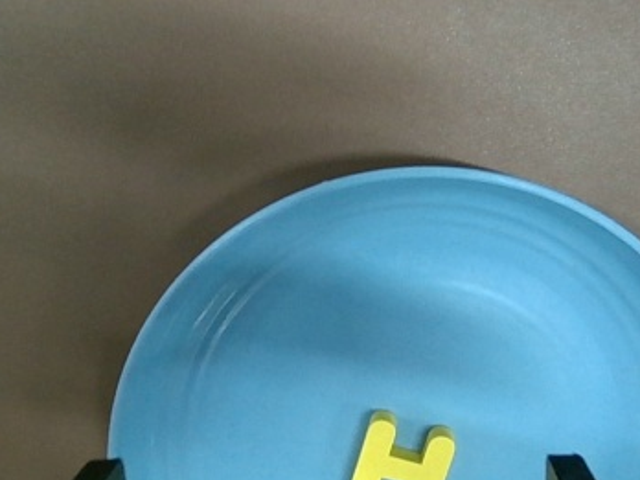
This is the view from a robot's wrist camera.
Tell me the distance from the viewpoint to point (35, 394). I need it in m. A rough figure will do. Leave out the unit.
0.25
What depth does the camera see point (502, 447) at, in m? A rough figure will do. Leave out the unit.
0.24
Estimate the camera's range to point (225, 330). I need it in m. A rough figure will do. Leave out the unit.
0.23
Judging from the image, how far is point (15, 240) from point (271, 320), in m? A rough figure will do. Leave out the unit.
0.09
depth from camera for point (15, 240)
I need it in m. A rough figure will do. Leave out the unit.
0.24
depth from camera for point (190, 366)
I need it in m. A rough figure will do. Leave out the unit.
0.24
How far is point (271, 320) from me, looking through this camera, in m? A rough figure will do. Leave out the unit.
0.23
